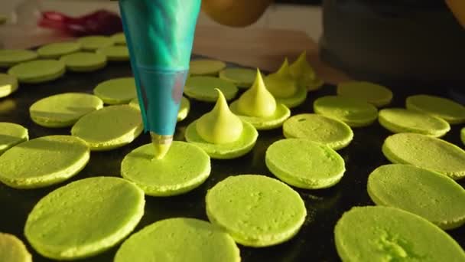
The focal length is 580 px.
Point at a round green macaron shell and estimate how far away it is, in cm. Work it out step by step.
Position in the image: (255, 210)
Edge pixels: (206, 199), (304, 219)
Apparent size = sqrt((304 - 206)^2 + (219 - 199)^2) = 100 px
True size ≈ 4.9 cm
Distance from the camera = focal length * true size / apparent size = 580 * 4.9 / 100 = 28.4 cm
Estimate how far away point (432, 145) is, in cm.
33.2
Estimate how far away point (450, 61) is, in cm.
38.4
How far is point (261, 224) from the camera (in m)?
0.274
